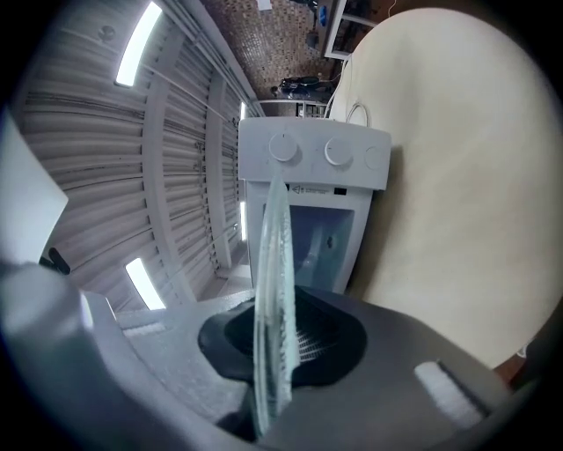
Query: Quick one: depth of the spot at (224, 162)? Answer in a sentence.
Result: The spot at (224, 162) sits 318.0 centimeters from the camera.
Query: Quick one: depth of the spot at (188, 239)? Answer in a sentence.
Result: The spot at (188, 239) sits 215.3 centimeters from the camera.
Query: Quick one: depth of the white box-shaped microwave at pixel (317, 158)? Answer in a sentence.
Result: The white box-shaped microwave at pixel (317, 158) sits 16.6 centimeters from the camera.
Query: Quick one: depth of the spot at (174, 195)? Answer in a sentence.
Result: The spot at (174, 195) sits 175.3 centimeters from the camera.
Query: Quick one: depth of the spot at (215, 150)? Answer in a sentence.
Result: The spot at (215, 150) sits 231.7 centimeters from the camera.
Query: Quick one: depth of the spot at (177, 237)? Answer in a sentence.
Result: The spot at (177, 237) sits 186.8 centimeters from the camera.
